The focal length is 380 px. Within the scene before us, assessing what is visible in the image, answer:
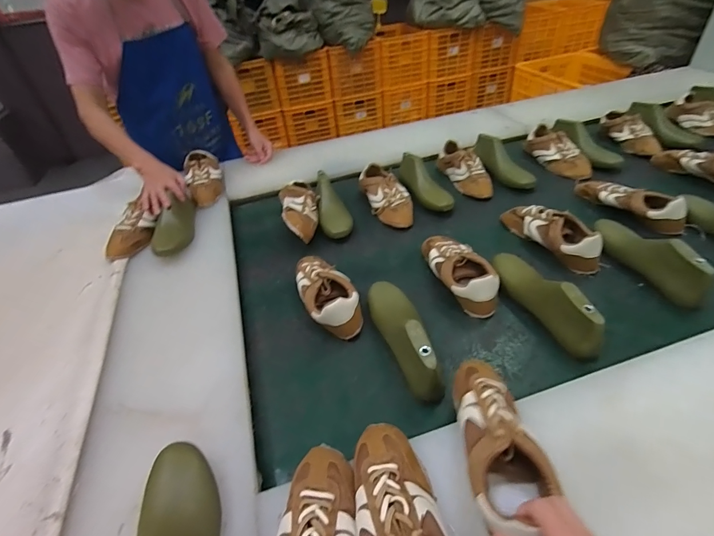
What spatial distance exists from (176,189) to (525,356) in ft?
2.887

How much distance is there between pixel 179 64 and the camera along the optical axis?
1.083 meters

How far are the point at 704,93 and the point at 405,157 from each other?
43.05 inches

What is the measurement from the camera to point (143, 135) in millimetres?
1104

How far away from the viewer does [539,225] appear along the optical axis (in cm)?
84.4

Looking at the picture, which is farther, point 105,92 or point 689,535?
point 105,92

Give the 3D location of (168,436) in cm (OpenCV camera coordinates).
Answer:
(-28.3, 25.2, 56.6)

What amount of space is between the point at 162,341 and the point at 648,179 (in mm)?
1279

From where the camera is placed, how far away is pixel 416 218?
0.994 meters

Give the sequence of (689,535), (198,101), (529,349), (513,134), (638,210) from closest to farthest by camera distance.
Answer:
(689,535), (529,349), (638,210), (198,101), (513,134)

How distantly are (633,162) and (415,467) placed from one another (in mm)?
1126

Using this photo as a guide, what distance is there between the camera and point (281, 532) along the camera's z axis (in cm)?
40.6

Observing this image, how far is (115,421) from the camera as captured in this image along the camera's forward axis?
0.569 m

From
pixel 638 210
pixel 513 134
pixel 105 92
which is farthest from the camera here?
pixel 513 134

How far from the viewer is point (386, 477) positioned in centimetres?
43.3

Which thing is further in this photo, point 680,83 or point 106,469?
point 680,83

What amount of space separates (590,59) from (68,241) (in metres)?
2.543

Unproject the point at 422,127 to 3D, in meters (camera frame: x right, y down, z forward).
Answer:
(0.235, -0.504, 1.351)

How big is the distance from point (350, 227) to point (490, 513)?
70.0 cm

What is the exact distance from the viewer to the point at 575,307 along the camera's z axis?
23.88 inches

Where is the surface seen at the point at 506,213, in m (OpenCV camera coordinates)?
(0.370, -0.134, 0.936)

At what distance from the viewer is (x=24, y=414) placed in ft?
1.951

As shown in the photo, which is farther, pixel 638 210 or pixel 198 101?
pixel 198 101
